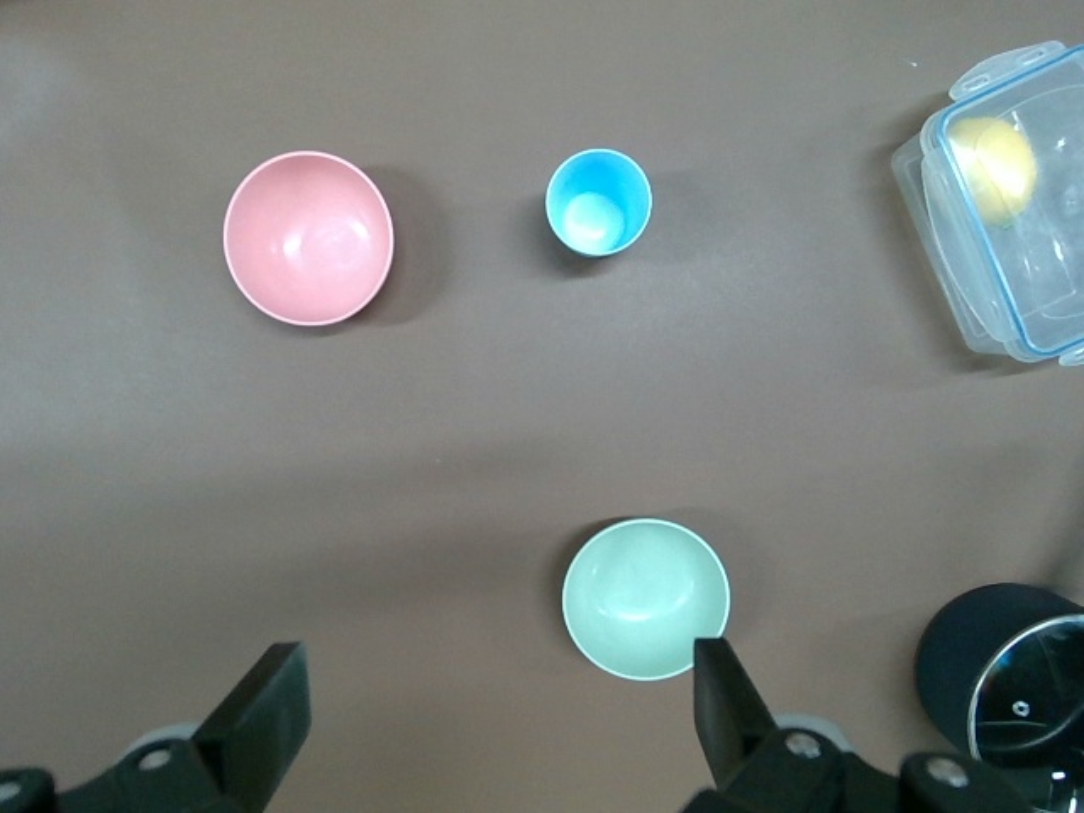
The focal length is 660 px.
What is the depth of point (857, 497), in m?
0.568
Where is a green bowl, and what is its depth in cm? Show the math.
Position in the image: (646, 583)
Opposite edges: (588, 658), (701, 538)
Apparent size = √((701 − 588)² + (658 − 538)²) = 165 px
Actual size ≈ 13.8 cm
Distance from the camera = focal length × actual size ÷ apparent size = 660 × 13.8 ÷ 165 = 55.2 cm
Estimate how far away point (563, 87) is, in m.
0.542
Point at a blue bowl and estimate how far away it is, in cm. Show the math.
Position in the image: (600, 190)
Opposite edges: (598, 149), (598, 256)
Apparent size = 256 − 149 = 107 px
Actual size ≈ 8.6 cm
Distance from the camera = focal length × actual size ÷ apparent size = 660 × 8.6 ÷ 107 = 53.0 cm
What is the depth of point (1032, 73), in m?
0.495
